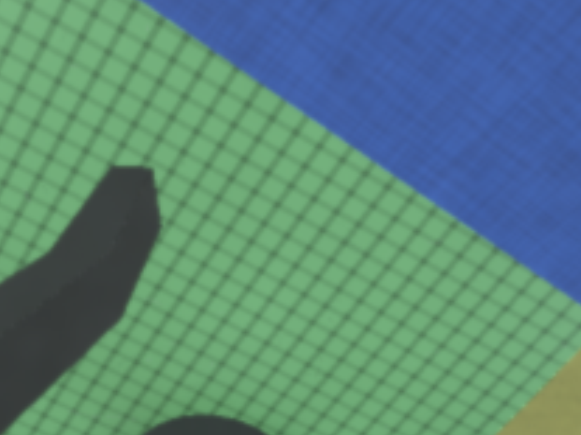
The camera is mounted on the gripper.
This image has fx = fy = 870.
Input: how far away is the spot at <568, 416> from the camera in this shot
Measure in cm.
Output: 136.4
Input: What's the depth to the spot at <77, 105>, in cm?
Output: 37.9
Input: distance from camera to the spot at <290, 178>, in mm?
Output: 385
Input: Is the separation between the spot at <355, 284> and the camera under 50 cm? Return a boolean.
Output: True
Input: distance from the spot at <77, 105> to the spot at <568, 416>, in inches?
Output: 46.2
